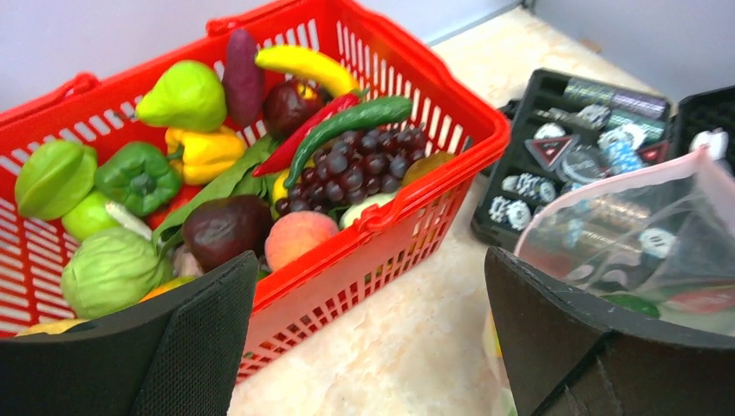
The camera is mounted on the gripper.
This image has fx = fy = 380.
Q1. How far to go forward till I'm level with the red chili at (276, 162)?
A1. Around 7.4 inches forward.

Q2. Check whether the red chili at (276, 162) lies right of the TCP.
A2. no

